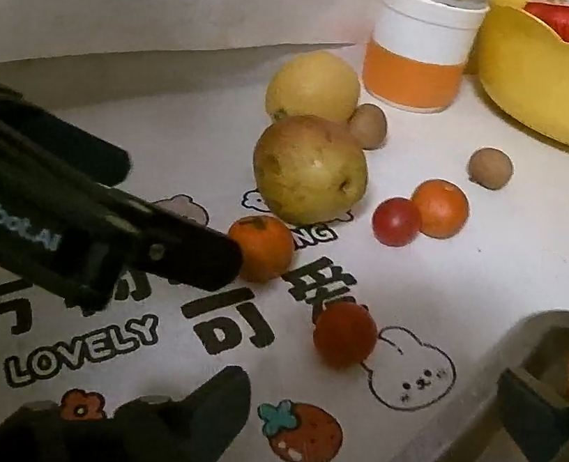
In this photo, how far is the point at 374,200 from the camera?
293 millimetres

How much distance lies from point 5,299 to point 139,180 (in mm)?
102

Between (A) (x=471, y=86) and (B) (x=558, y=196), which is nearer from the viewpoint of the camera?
(B) (x=558, y=196)

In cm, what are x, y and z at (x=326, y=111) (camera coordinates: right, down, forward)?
(2.4, -7.1, 30.5)

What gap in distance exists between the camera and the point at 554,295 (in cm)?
24.7

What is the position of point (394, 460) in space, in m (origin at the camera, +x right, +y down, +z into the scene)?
(0.037, 0.081, 0.168)

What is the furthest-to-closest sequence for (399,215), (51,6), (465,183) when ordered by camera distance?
(465,183) > (51,6) > (399,215)

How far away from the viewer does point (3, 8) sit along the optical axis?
26.0cm

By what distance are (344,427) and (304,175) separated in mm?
110

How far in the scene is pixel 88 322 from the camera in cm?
20.1

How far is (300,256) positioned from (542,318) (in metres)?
0.118

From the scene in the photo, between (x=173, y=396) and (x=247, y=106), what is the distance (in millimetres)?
229

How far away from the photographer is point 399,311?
22.7cm

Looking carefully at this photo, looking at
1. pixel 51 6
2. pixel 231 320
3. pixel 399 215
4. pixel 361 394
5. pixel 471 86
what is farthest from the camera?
pixel 471 86

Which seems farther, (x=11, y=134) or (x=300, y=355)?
(x=300, y=355)

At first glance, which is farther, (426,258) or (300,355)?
(426,258)

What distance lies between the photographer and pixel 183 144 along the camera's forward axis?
310 millimetres

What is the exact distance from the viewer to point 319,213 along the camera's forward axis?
0.789 ft

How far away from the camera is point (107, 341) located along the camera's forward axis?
0.640 feet

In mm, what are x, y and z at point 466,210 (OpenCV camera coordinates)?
(95, -11, 263)

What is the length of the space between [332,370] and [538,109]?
29.0 centimetres

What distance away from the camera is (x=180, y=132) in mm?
320

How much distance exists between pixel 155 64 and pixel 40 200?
0.261m
